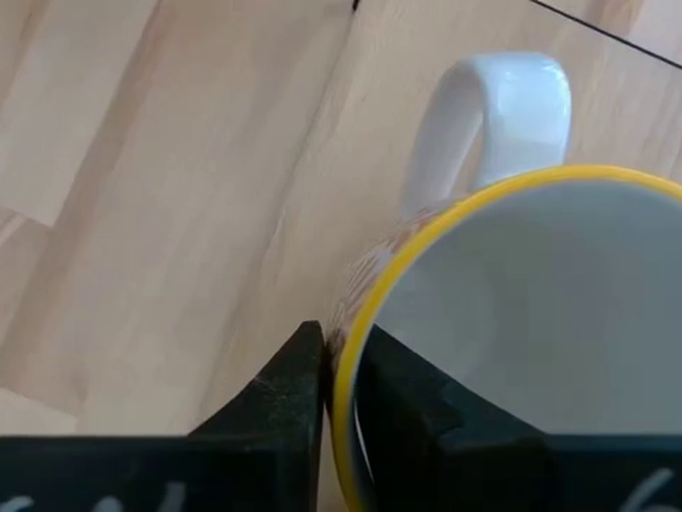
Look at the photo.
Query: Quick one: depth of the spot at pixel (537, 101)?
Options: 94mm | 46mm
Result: 94mm
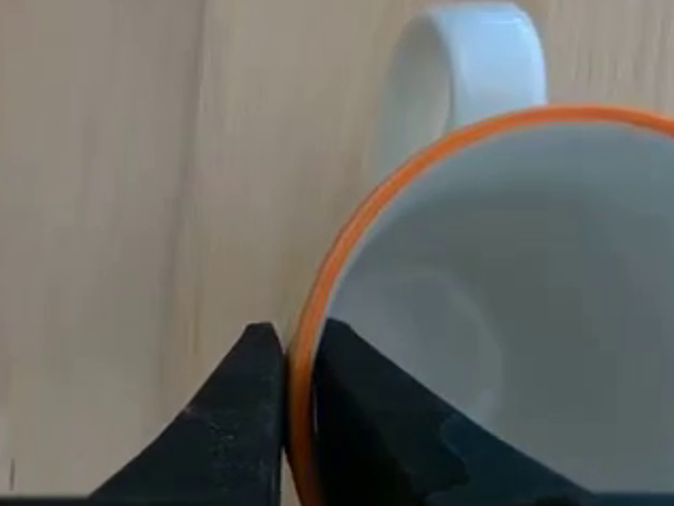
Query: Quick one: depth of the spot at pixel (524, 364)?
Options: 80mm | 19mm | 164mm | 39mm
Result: 164mm
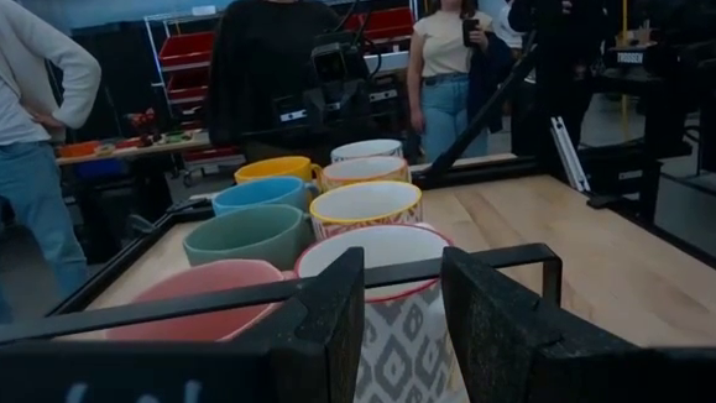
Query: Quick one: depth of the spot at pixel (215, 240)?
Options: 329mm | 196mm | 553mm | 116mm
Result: 329mm
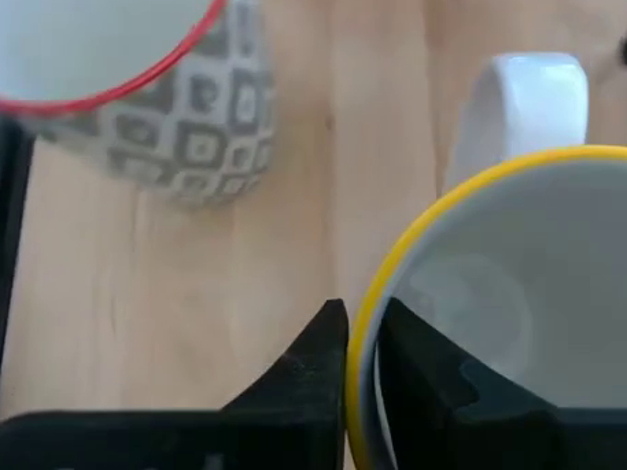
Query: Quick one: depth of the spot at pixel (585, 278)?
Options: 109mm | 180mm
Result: 109mm
